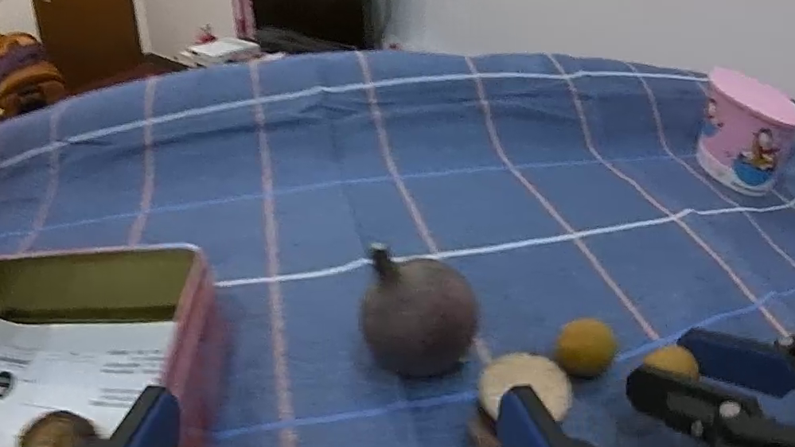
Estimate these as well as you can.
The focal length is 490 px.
Judging by the image, how wide do you think the purple fruit at (418,314) is?
5 centimetres

Depth estimate for the purple fruit at (418,314), please.
18 centimetres

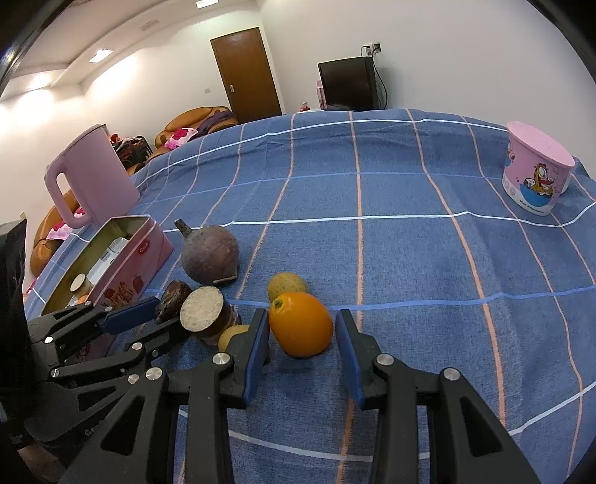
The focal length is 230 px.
Judging by the image, how wide do you think the orange at (301,323) is?
3 centimetres

Depth estimate for the orange at (301,323), please.
11 centimetres

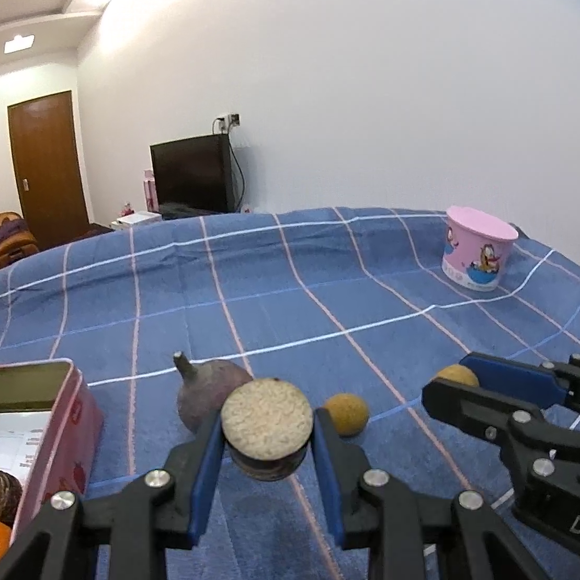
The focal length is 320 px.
Judging by the image, how wide do you think the flat-topped brown fruit at (268,417) is?
3 centimetres

Depth estimate for the pink cartoon cup at (480,240), please.
30 centimetres

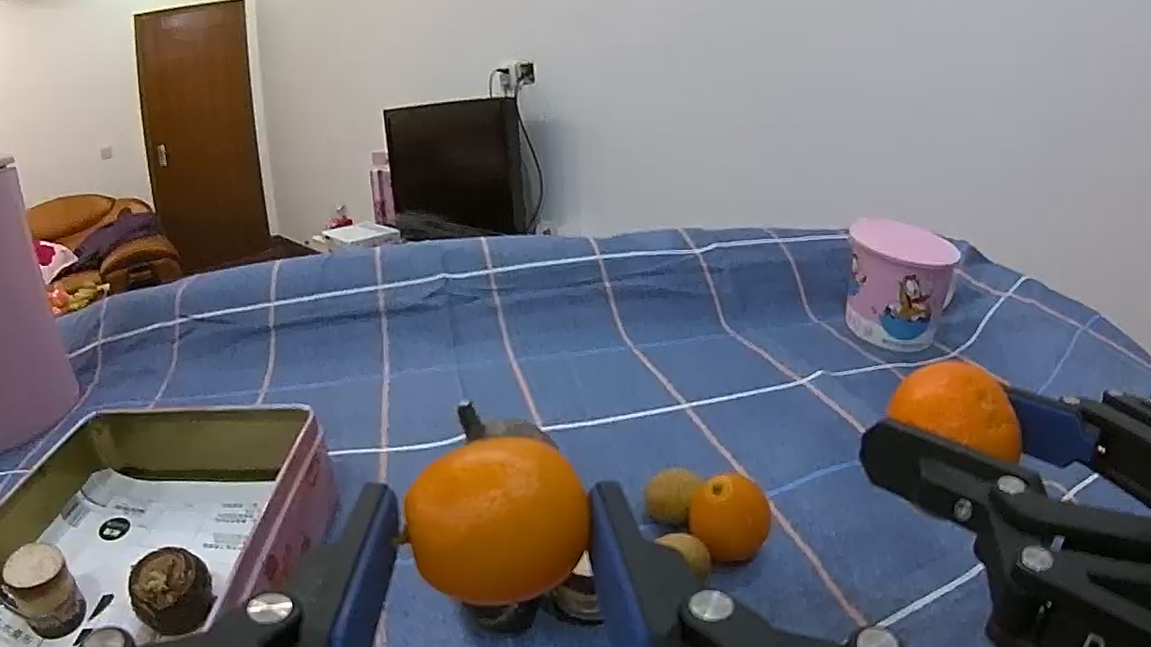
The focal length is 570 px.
Judging by the image, how wide do you think the smooth orange at (498,514) is?
4 centimetres

Depth estimate for the pink tin at (899,265), please.
35 centimetres

